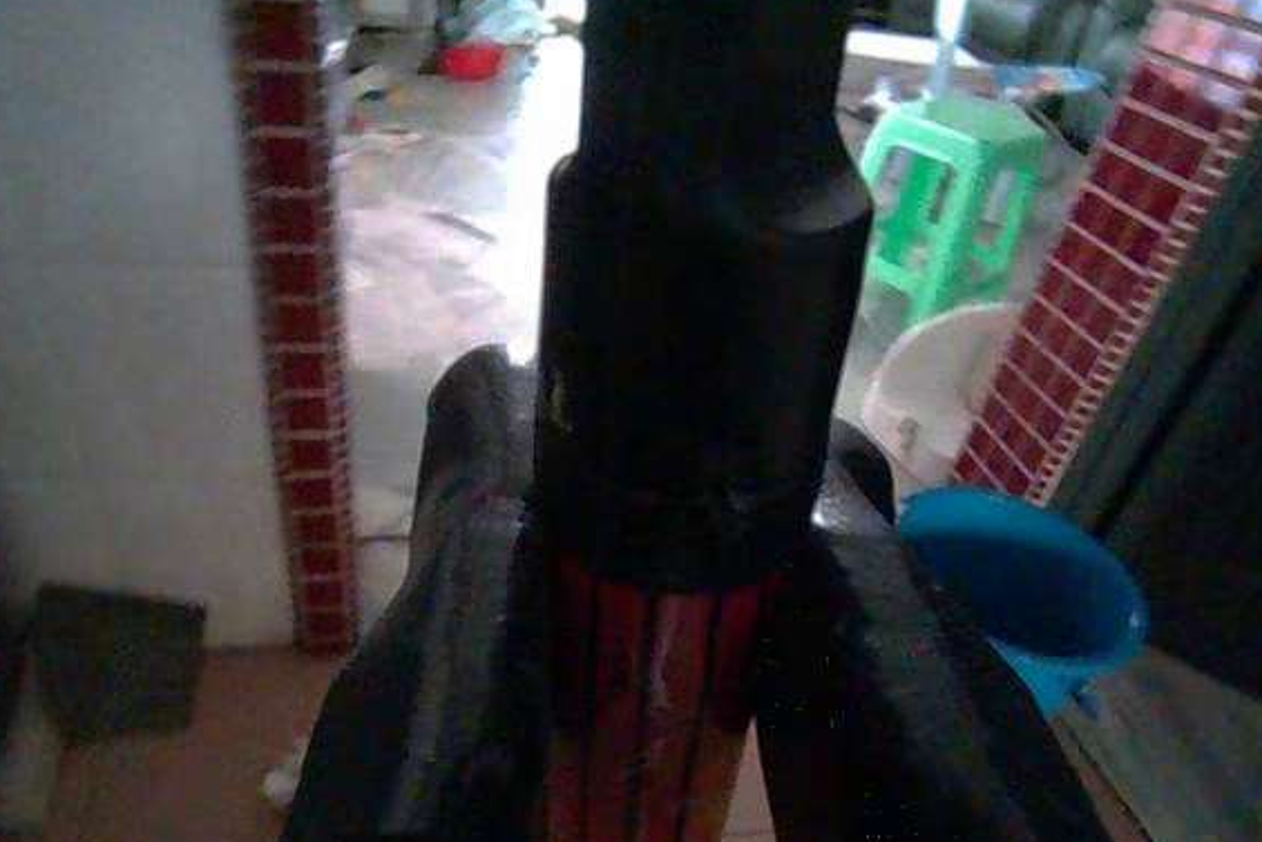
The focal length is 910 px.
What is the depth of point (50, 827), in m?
0.830
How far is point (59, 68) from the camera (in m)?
0.648
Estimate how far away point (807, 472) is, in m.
0.070
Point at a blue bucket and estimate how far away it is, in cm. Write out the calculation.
Position in the image: (1073, 597)
Edge pixels: (960, 487), (1108, 672)
Span in pixels = √((1108 - 960)² + (672 - 487)²) = 237 px
Actual span ≈ 25.0 cm
Depth = focal length × actual span / span in pixels = 910 × 25.0 / 237 = 96.0 cm
